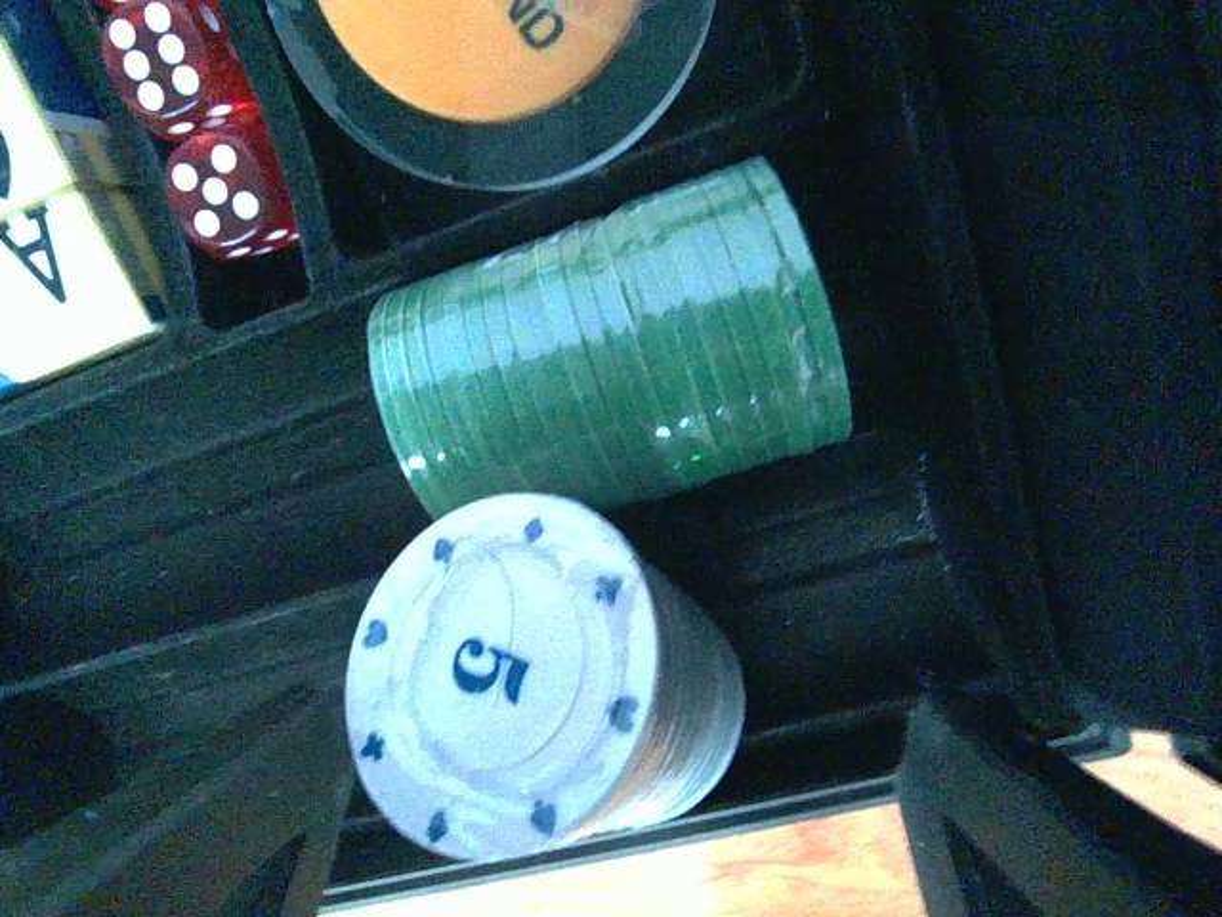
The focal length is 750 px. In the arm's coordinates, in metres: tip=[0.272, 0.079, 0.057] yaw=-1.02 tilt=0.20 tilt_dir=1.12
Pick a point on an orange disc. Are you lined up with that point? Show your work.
Orange disc: pixel (482, 62)
Spot straight below the gripper: (620, 722)
Error right in the image: about -0.023 m
Error up in the image: about 0.083 m
Image right, in the arm's axes = (cos(yaw), sin(yaw)) = (cos(-1.02), sin(-1.02)) = (0.523, -0.852)
Image up, in the arm's axes = (-sin(yaw), cos(yaw)) = (0.852, 0.523)
Move = error right * image right + error up * image up = -0.023 * (0.523, -0.852) + 0.083 * (0.852, 0.523) = (0.059, 0.063) m
New position = tip + move = (0.272, 0.079) + (0.059, 0.063) = (0.331, 0.142) m
Length of the move = sqrt(0.059^2 + 0.063^2) = 0.086 m
Lined up (within 0.02 m)? 0.086 >= 0.02, so no
